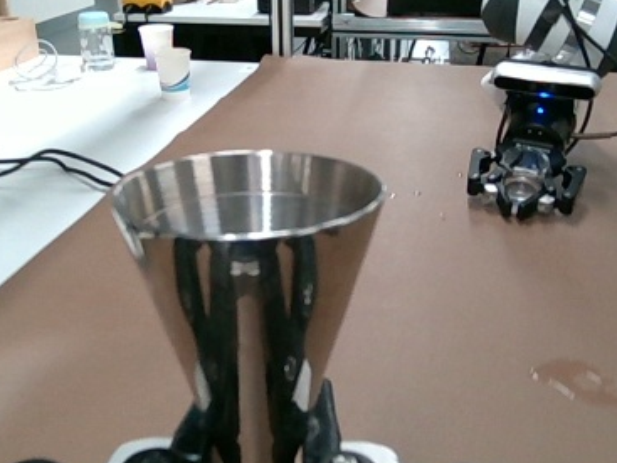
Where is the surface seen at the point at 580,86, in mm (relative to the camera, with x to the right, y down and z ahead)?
(293, -155, 690)

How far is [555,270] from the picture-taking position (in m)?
0.629

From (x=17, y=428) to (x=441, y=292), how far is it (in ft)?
1.181

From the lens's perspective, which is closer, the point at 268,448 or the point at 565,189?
the point at 268,448

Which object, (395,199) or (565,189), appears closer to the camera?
(565,189)

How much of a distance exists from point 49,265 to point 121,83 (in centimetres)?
73.4

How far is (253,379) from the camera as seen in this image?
4.52 inches

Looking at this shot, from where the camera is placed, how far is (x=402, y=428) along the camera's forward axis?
44.8cm

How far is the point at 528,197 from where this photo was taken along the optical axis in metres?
0.706

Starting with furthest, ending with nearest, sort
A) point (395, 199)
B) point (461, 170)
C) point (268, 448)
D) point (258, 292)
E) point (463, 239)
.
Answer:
point (461, 170), point (395, 199), point (463, 239), point (268, 448), point (258, 292)

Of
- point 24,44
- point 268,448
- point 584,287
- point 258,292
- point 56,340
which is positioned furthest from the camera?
point 24,44

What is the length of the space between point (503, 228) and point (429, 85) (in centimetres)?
58.6

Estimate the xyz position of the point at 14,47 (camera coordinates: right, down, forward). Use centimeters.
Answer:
(-65.5, -40.8, 142.0)

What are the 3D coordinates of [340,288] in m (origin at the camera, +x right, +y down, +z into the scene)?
(0.005, 0.010, 0.113)

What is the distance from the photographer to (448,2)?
1.888 m

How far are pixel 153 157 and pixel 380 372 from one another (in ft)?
1.735

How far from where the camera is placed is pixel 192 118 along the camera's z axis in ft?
3.524

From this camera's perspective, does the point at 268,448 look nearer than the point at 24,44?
Yes

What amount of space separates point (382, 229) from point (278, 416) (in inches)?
23.20

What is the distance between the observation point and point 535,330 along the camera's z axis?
0.544m

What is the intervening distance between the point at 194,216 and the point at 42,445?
364mm

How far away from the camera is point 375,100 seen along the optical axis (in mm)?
1145

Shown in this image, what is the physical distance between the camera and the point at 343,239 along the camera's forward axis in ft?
0.349
